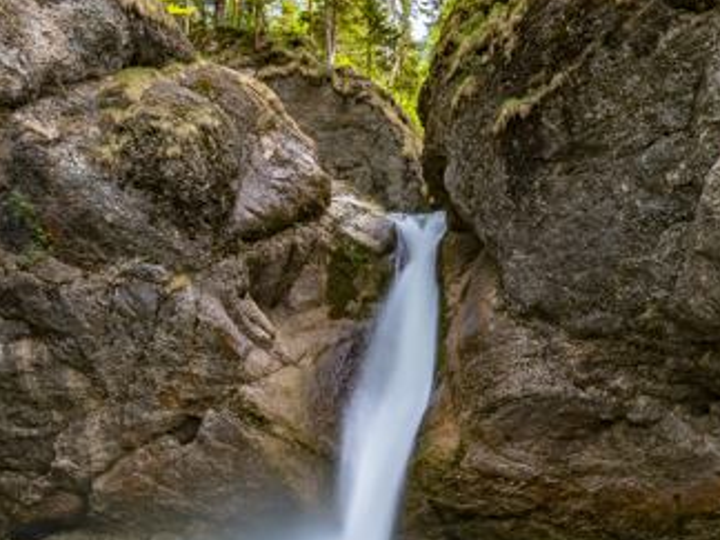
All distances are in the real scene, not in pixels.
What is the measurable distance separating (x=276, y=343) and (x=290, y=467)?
1822 millimetres

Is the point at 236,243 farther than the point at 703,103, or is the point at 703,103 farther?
the point at 236,243

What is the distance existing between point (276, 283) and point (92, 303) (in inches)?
112

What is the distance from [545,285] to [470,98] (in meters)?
2.86

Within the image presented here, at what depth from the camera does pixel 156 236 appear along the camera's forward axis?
14.2 meters

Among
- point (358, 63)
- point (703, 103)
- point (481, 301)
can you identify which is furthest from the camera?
point (358, 63)

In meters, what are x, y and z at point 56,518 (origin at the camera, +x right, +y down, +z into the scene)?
(-4.36, 3.53, 14.27)

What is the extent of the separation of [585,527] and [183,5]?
15.3 metres

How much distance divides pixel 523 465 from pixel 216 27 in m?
17.4

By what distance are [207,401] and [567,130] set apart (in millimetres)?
6163

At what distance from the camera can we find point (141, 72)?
1510 centimetres

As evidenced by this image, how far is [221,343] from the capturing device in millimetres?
14202

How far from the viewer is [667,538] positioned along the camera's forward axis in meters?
12.8

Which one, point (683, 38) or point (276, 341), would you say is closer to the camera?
point (683, 38)

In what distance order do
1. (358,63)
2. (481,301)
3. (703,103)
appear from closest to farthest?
(703,103)
(481,301)
(358,63)

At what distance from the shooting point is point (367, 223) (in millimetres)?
16635

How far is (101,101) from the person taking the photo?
14528 millimetres

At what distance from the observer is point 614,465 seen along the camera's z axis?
1267 centimetres

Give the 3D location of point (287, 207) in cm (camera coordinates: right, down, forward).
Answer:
(-115, -99, 1552)

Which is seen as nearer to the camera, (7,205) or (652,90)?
(652,90)

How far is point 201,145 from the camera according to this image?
14.5 metres

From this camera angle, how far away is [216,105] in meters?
15.2

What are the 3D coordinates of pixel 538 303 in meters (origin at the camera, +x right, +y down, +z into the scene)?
(2.26, 0.40, 12.94)
